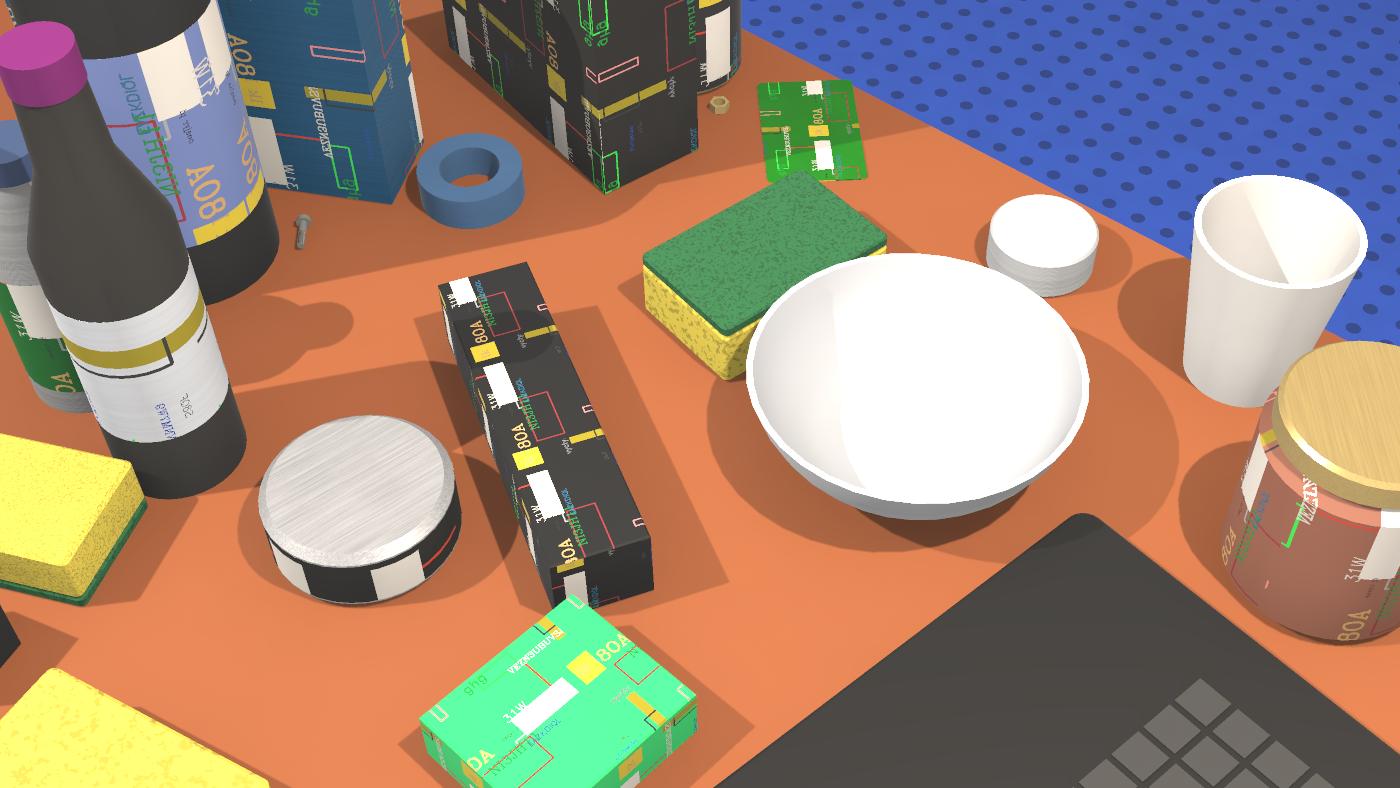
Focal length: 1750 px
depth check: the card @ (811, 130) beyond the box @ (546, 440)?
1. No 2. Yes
2
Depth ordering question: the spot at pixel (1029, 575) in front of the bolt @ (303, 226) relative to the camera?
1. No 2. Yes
2
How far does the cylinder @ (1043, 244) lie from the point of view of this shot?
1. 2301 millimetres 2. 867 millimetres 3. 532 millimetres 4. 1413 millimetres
2
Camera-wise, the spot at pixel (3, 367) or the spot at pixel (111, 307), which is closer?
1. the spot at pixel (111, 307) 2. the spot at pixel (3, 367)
1
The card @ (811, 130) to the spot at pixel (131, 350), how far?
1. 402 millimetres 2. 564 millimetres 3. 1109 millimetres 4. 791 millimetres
1
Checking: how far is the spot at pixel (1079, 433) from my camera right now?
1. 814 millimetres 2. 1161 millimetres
1
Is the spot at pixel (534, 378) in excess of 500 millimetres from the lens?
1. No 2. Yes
2
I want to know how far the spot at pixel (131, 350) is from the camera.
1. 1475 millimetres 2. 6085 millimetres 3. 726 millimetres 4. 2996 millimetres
3
